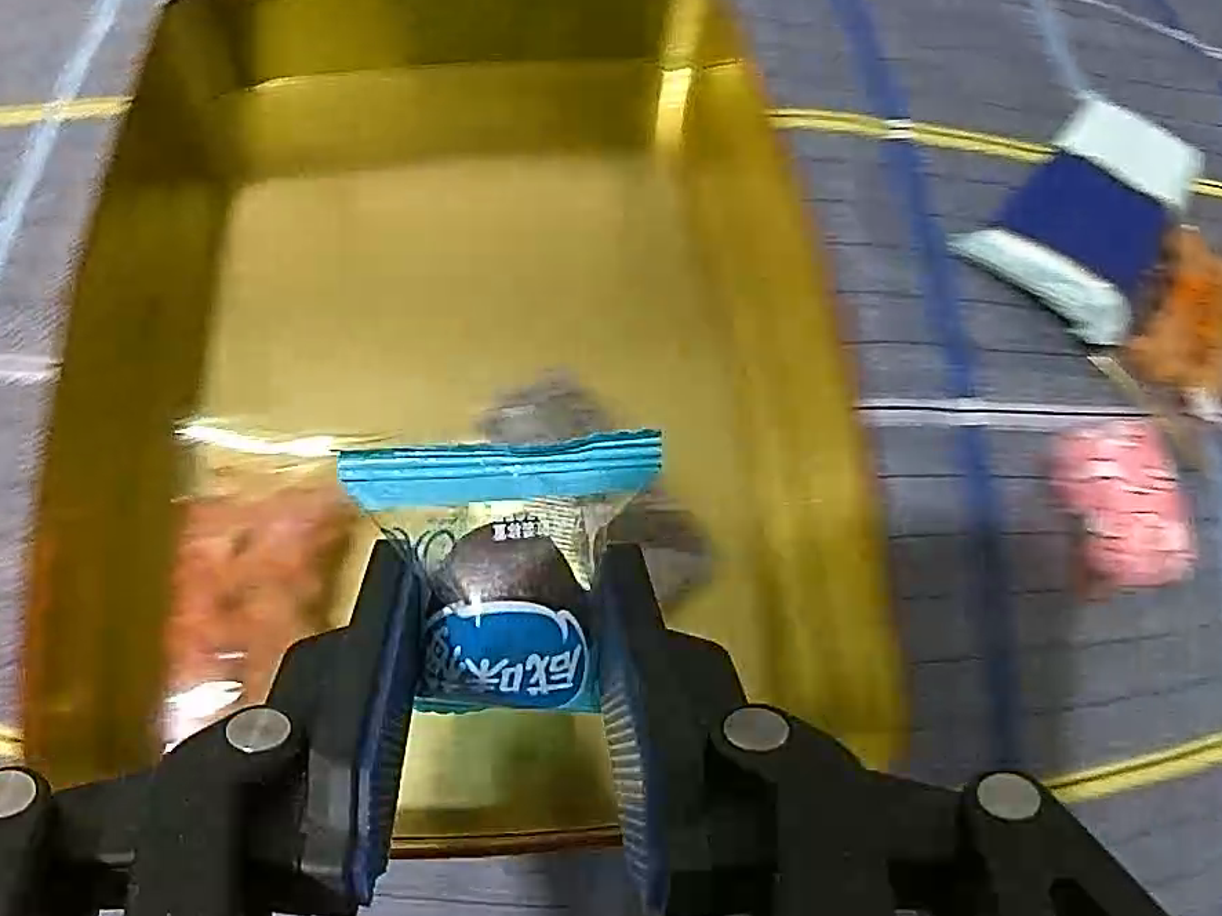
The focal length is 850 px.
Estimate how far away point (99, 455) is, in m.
0.187
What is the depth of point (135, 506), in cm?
20.1
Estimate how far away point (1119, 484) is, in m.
0.184
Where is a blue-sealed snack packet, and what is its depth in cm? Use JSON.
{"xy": [501, 531], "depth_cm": 11.3}
